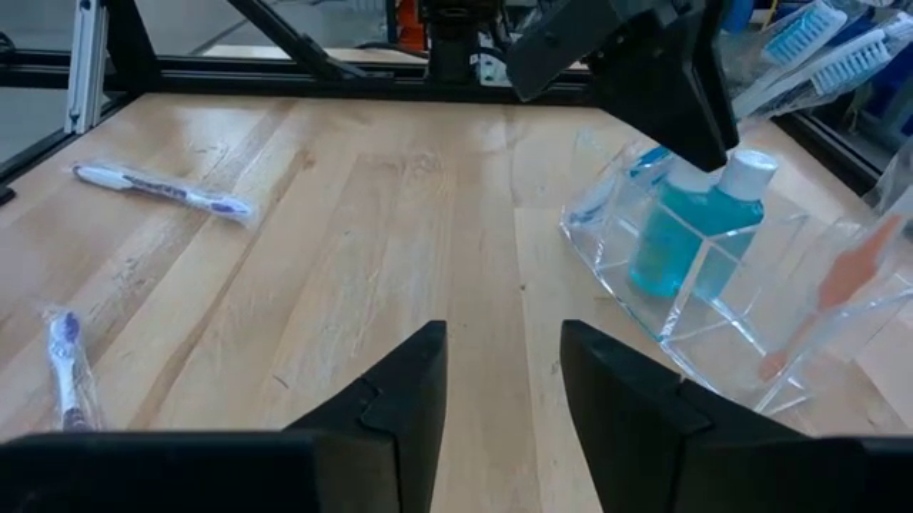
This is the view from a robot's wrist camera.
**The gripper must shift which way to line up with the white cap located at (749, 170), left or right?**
Right

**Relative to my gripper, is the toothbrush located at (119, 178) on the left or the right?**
Left

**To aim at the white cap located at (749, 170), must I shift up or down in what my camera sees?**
Up

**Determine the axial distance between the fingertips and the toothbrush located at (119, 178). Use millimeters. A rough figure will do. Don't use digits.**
Two hundred seventy-seven millimetres

